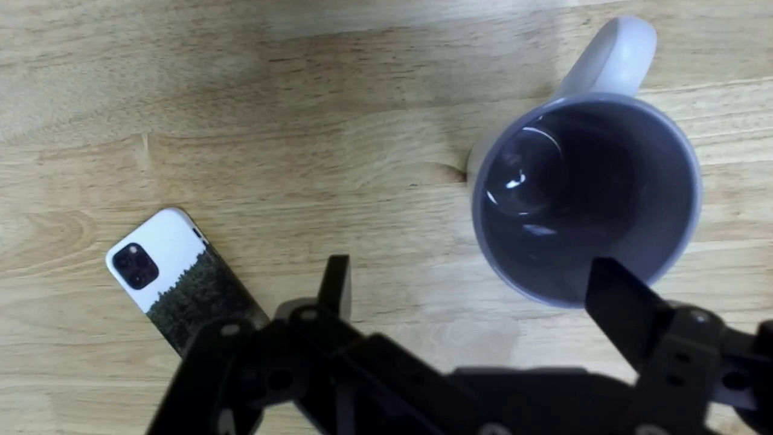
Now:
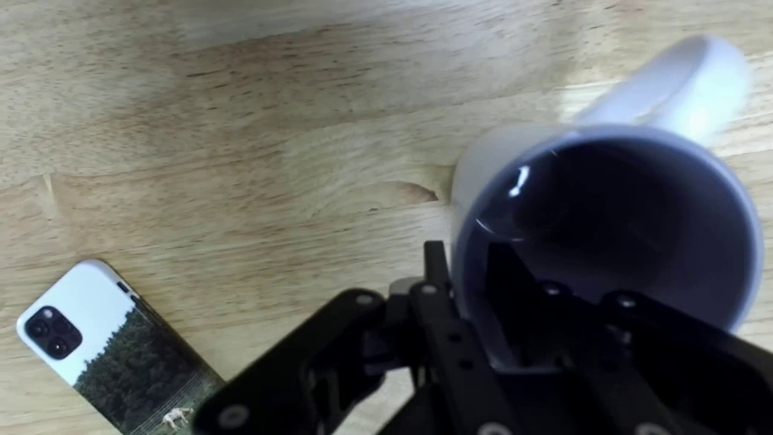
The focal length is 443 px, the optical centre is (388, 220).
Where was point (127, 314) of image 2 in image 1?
[198, 255]
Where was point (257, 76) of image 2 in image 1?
[328, 65]
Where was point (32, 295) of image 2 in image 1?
[121, 233]
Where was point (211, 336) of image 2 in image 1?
[264, 282]
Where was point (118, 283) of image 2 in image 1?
[193, 229]
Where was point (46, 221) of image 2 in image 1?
[139, 172]
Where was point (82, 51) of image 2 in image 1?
[186, 33]
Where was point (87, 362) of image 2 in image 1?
[160, 294]
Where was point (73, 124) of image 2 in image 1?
[171, 92]
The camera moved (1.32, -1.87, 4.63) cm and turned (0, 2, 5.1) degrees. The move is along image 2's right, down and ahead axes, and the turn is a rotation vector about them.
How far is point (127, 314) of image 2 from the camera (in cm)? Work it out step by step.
In image 1: (198, 255)
Lens distortion: small
With the camera's turn undone = (198, 255) rotated by (0, -2, -5.1) degrees = (183, 273)
Shift in x = 183 - 127 = 56 px
Pixels from centre = 183 - 388 = -205 px
Depth = (focal length × move right - pixels from centre × move ahead) / shift = (443 × 1.32 - (-205) × 4.63) / 56 = (584.76 - (-949.15)) / 56 = 1533.91 / 56 = 27.4 cm
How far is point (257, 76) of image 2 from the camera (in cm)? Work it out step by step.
In image 1: (328, 65)
Lens distortion: small
With the camera's turn undone = (328, 65) rotated by (0, -2, -5.1) degrees = (299, 71)
Shift in x = 299 - 257 = 42 px
Pixels from centre = 299 - 388 = -89 px
Depth = (focal length × move right - pixels from centre × move ahead) / shift = (443 × 1.32 - (-89) × 4.63) / 42 = (584.76 - (-412.07)) / 42 = 996.83 / 42 = 23.7 cm
